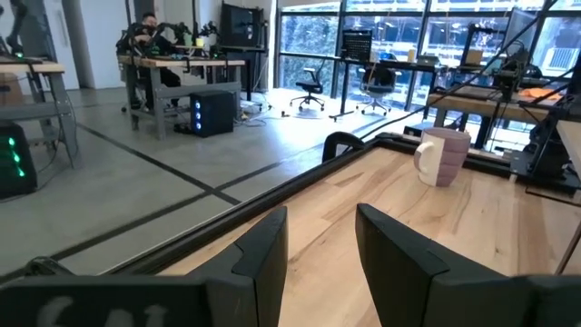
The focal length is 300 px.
**Question:** What are the coordinates, in mm, of the ribbed lavender mug in a camera-centered frame with axes x right, y down, z forward?
**Answer:** 276, -32, 543

**Question:** The camera defines the axes x right, y down, z forward. What's the position of the black strip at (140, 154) relative to it in mm?
**Answer:** -1433, -111, 2737

